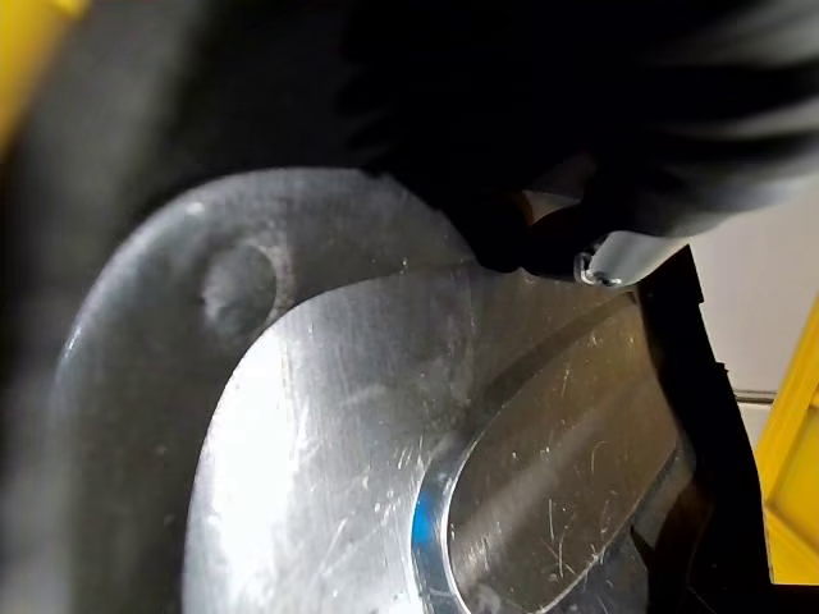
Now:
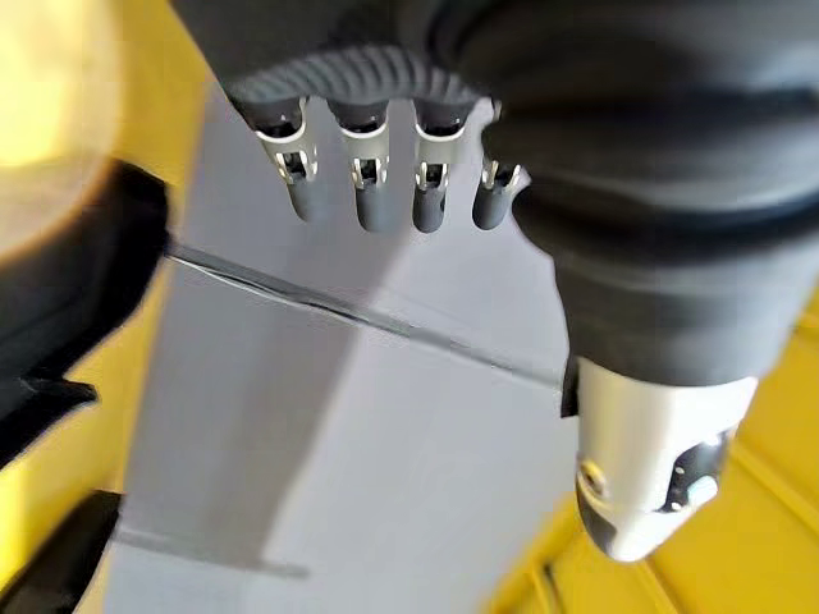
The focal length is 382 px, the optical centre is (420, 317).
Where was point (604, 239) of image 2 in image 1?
moved
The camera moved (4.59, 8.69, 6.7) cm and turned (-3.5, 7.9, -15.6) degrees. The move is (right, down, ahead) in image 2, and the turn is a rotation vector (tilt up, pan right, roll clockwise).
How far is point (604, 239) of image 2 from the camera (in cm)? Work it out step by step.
Same point in image 1: it moved, so can't triangulate
Depth ≈ 6.5 cm
